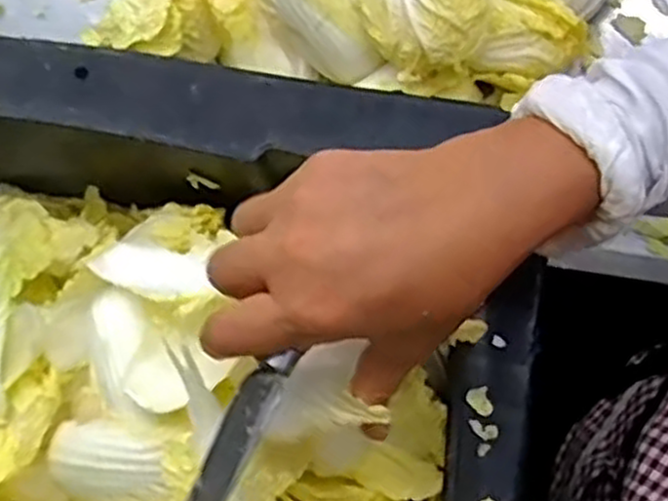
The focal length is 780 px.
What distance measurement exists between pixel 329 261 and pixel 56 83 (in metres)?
0.25

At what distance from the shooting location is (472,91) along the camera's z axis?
568 mm

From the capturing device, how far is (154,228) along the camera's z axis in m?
0.50

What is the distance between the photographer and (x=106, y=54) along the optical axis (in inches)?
18.63

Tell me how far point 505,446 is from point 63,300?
284 millimetres

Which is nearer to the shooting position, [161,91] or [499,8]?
[161,91]

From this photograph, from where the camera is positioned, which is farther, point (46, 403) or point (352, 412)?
point (46, 403)

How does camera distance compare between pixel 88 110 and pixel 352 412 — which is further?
pixel 88 110

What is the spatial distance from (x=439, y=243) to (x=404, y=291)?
23mm

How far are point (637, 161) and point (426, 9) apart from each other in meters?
0.23

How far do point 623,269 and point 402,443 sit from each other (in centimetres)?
19.8

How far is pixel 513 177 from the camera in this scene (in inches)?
11.66

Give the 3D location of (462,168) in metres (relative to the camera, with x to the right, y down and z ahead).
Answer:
(0.051, -0.033, 0.300)

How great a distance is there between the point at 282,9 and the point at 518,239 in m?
0.31

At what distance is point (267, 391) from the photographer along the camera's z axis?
329 millimetres

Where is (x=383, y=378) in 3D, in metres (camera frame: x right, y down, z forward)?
(0.022, 0.054, 0.339)

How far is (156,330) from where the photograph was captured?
0.45m

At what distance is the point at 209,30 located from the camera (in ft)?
1.75

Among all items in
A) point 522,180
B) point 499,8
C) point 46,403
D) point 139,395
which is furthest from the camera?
point 499,8

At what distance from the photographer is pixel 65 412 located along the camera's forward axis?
502 mm

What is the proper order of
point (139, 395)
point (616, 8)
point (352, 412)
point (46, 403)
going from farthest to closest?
point (616, 8)
point (46, 403)
point (139, 395)
point (352, 412)

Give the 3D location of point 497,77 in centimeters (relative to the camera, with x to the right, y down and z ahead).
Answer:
(12.1, -12.8, 55.4)

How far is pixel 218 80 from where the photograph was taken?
0.46m
